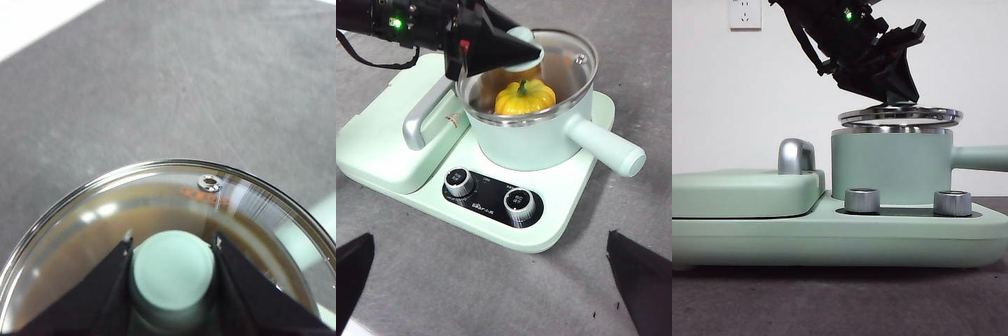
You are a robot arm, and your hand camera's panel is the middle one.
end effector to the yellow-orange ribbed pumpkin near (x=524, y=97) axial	30 cm
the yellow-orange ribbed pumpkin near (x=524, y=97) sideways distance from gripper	right: 4 cm
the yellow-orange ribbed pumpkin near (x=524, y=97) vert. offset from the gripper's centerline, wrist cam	up: 1 cm
